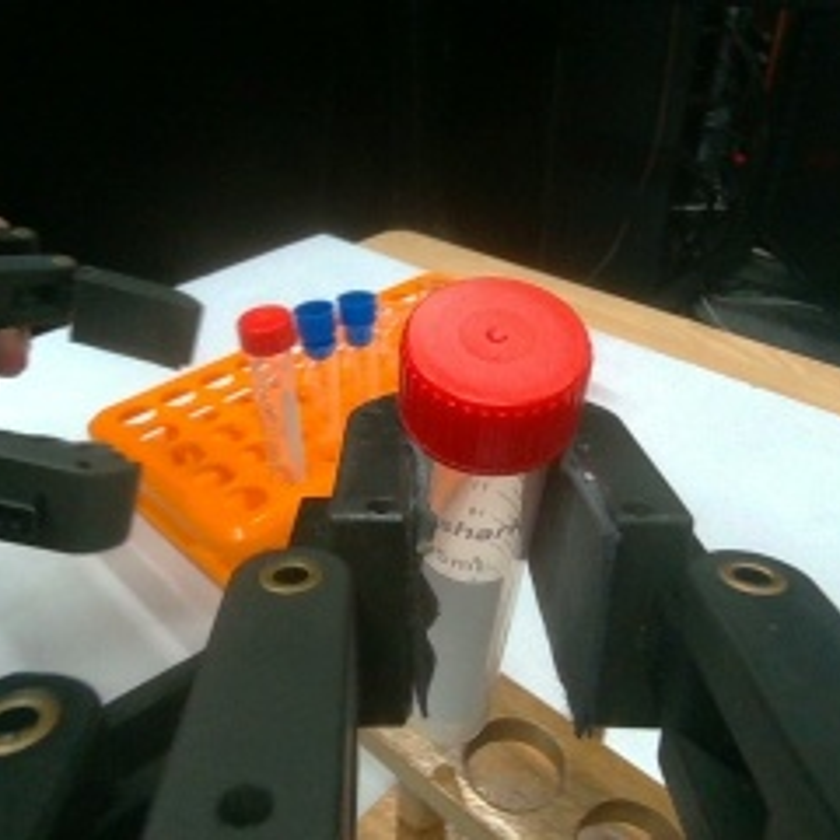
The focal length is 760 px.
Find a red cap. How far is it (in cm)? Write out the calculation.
Position in the image: (498, 351)
Opposite edges: (495, 278), (495, 474)
Span in the image = 474 - 278 = 196 px
Physical span ≈ 1.8 cm
Depth = focal length × physical span / span in the image = 760 × 1.8 / 196 = 7.0 cm
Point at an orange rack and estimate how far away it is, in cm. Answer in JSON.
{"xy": [218, 502], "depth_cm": 30.5}
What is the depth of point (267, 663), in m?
0.060
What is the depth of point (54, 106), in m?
1.043
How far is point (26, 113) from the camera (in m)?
1.016
